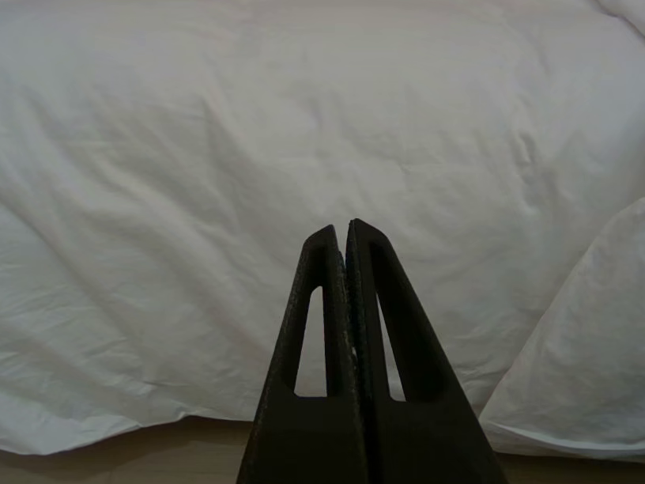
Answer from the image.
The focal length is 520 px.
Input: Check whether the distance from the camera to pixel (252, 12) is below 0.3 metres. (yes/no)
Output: No.
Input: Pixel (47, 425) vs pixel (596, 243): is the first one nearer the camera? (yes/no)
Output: No.
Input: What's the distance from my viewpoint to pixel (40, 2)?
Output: Around 0.58 metres.
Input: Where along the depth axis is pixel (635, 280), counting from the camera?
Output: Around 0.45 metres.
